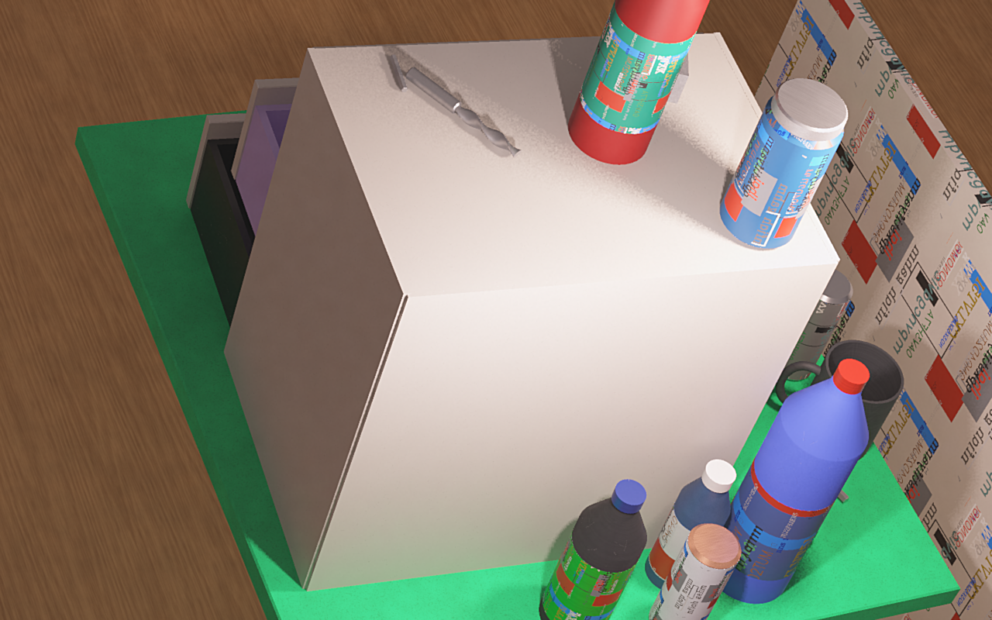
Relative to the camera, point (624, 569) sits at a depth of two hundred forty-two centimetres.
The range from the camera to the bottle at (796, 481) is two hundred forty-six centimetres.
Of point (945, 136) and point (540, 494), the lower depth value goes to point (540, 494).
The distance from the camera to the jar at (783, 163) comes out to two hundred twenty-three centimetres.
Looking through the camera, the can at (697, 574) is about two hundred forty-five centimetres away.
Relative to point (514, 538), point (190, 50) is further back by one hundred sixty-six centimetres.
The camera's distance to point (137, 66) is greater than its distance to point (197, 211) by one hundred thirty-nine centimetres.
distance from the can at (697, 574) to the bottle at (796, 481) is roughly thirteen centimetres
